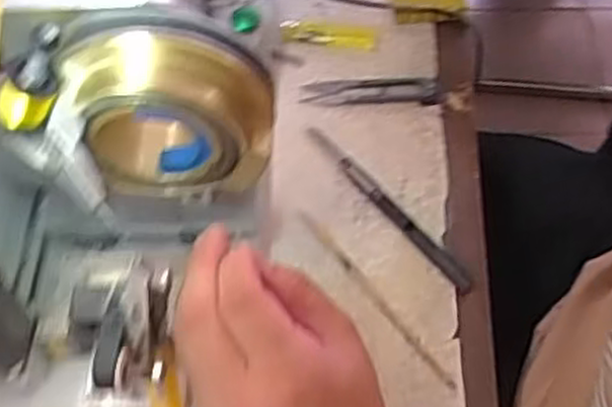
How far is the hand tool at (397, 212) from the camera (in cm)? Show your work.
Opposite edges: (311, 128), (470, 289)
True span across the line of sight ≈ 15.9 cm
Span in the image = √((470 - 311)² + (289 - 128)²) = 226 px
Focal length ≈ 770 px
Depth = focal length · true span / span in the image = 770 · 15.9 / 226 = 54.2 cm
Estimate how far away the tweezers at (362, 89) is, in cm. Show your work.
Opposite edges: (301, 91), (441, 91)
True span across the line of sight ≈ 10.9 cm
Span in the image = 441 - 301 = 140 px
Depth = focal length · true span / span in the image = 770 · 10.9 / 140 = 60.0 cm
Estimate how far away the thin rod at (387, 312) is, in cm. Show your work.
Opposite edges: (300, 211), (456, 390)
True span across the line of sight ≈ 15.5 cm
Span in the image = √((456 - 300)² + (390 - 211)²) = 237 px
Depth = focal length · true span / span in the image = 770 · 15.5 / 237 = 50.4 cm
